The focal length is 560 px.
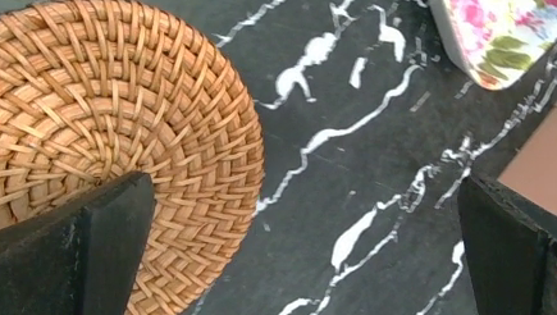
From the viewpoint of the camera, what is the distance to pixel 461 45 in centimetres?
20.3

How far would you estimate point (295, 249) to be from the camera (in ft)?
0.66

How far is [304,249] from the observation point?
204 millimetres

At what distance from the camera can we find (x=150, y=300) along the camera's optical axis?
0.16 metres

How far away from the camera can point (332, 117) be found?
0.20 m

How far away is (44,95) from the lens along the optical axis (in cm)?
13.6

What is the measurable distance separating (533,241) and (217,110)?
93 millimetres

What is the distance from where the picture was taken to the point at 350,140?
0.669ft

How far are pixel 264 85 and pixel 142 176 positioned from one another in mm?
51

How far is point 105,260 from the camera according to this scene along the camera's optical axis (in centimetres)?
12.4

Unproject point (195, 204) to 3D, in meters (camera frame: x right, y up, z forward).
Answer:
(-0.023, -0.013, 0.164)

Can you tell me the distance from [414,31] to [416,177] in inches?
2.39

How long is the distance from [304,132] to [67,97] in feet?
0.26

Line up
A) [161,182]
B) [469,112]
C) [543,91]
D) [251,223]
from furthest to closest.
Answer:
1. [543,91]
2. [469,112]
3. [251,223]
4. [161,182]

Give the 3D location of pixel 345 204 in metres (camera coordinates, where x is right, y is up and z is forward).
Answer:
(0.025, -0.017, 0.209)

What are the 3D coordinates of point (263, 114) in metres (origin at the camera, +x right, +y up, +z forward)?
(-0.005, 0.014, 0.181)

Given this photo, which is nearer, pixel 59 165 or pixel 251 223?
pixel 59 165

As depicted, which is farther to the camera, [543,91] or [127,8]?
[543,91]

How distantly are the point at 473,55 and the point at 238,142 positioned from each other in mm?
117

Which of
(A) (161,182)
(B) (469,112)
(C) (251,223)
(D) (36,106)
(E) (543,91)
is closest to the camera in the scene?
(D) (36,106)

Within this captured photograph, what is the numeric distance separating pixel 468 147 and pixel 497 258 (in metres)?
0.14

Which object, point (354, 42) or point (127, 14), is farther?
point (354, 42)

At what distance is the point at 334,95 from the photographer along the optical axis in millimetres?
195
